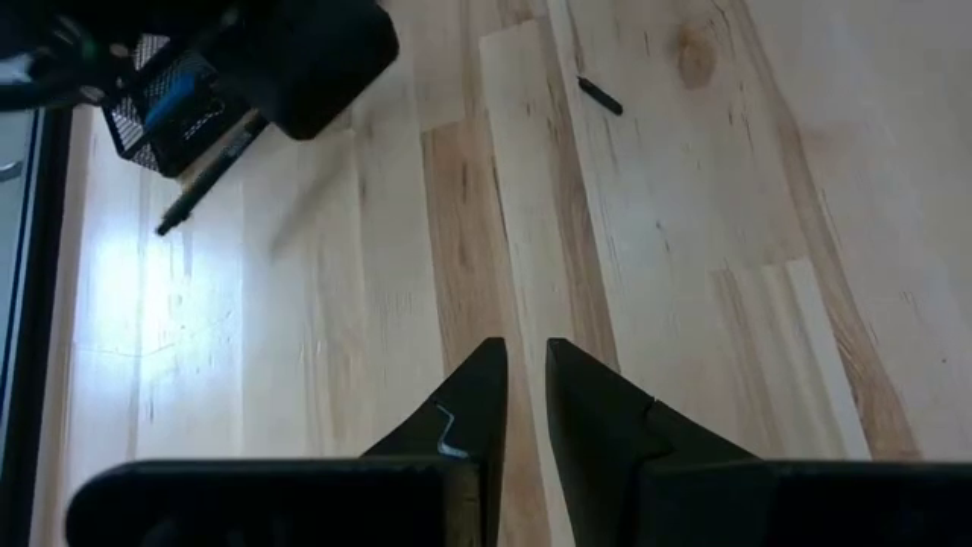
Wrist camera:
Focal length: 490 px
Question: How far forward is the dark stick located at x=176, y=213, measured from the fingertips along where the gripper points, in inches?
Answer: 9.5 inches

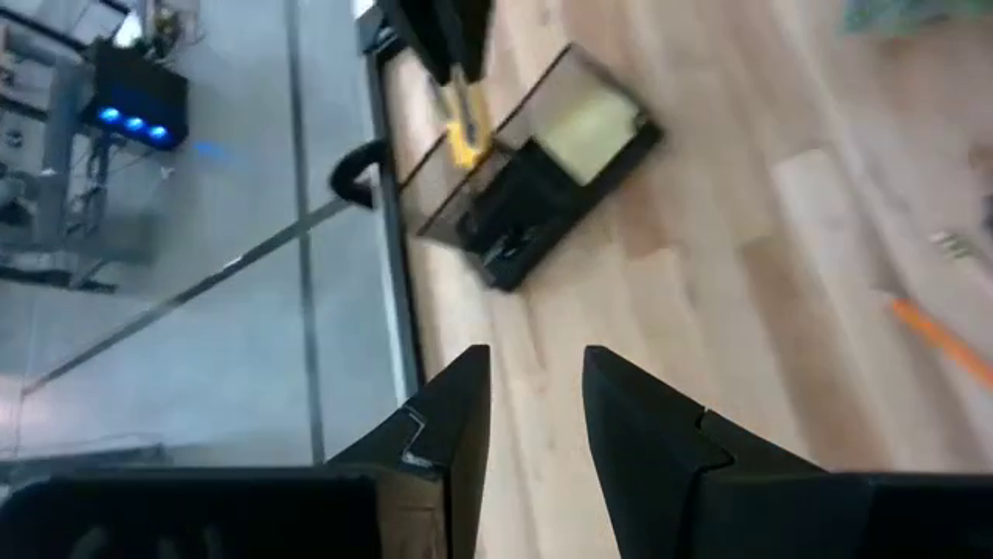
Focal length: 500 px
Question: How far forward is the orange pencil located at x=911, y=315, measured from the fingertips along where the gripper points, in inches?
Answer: 7.5 inches

